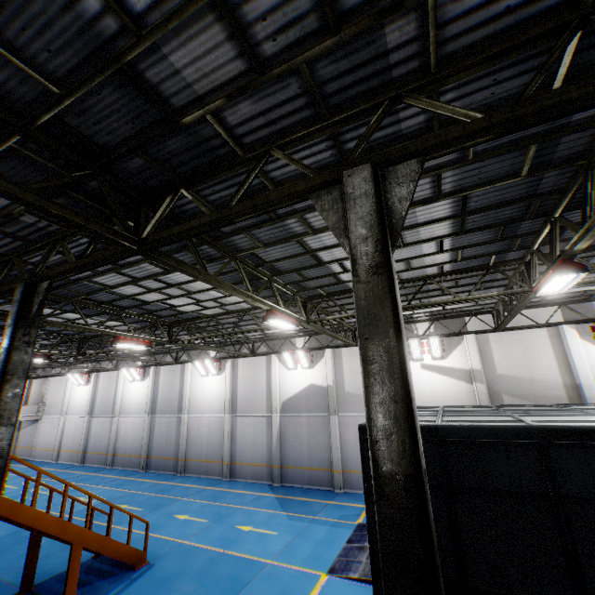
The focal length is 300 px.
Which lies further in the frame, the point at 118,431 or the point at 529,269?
the point at 118,431

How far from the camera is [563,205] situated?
6.37 m

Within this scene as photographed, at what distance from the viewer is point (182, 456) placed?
21.8 meters

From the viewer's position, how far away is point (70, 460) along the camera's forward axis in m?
27.3

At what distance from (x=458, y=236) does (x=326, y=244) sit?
3.48 meters

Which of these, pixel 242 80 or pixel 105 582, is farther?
pixel 105 582

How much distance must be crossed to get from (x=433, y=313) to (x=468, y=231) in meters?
9.41

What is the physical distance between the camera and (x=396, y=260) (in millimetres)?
9117

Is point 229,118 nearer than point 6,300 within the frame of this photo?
Yes

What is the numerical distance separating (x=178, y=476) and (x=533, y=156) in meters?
25.7

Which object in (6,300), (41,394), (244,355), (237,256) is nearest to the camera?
(237,256)

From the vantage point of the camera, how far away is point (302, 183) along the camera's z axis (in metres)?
4.11

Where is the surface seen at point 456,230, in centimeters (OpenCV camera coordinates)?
(401, -171, 753)

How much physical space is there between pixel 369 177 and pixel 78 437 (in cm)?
3515

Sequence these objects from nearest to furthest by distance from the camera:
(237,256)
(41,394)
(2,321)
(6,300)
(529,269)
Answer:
(237,256) → (529,269) → (6,300) → (2,321) → (41,394)

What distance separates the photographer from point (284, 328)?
10.9 m

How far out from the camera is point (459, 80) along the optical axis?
12.0ft

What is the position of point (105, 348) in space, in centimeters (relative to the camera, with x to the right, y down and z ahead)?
(-1456, 384, 2256)

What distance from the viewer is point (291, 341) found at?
2064cm

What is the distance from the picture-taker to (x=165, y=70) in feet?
11.7

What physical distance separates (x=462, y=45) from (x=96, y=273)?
10.2m

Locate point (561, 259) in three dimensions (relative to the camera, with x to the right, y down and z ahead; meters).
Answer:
(5.84, -0.83, 6.57)

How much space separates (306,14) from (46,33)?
2766mm
